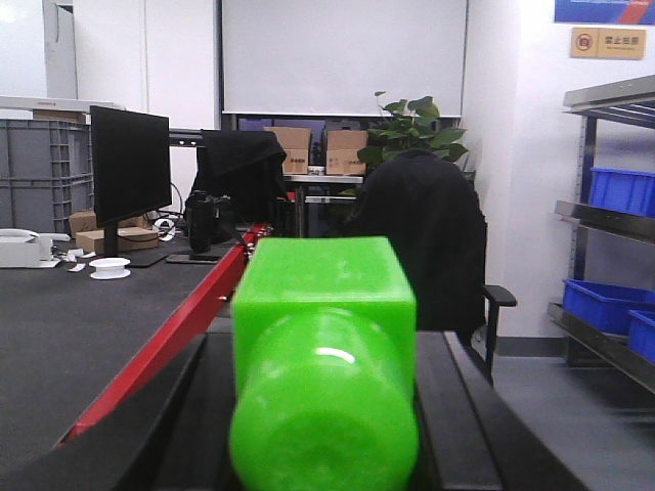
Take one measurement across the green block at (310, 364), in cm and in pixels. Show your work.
Real size ≈ 3.1 cm
Endpoints: (234, 364), (415, 364)
Apparent size = 415 − 234 = 181 px
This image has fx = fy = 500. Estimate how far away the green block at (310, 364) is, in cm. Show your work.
Depth = focal length × real size / apparent size = 500 × 3.1 / 181 = 8.6 cm
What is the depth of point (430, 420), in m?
0.082
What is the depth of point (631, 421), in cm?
217.6
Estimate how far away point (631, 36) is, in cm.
251.0
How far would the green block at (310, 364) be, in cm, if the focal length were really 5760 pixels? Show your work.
Depth = focal length × real size / apparent size = 5760 × 3.1 / 181 = 98.7 cm
